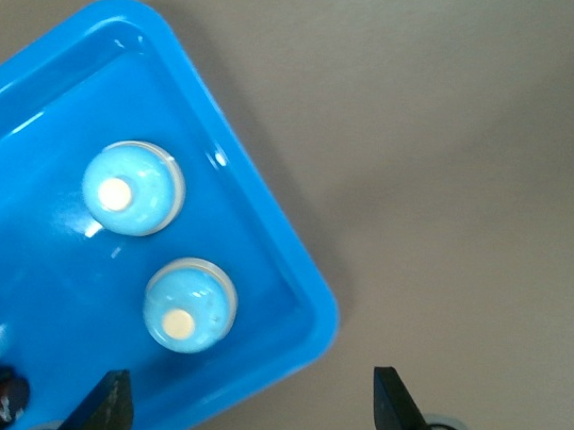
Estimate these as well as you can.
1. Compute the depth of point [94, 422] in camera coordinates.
0.116 metres
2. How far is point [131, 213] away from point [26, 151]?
0.100 metres
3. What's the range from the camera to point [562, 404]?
0.316 metres
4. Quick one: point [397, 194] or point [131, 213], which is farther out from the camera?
point [397, 194]
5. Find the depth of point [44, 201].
0.286 metres
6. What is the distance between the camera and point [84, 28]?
0.241 metres
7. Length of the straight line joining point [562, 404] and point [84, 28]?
0.427 metres
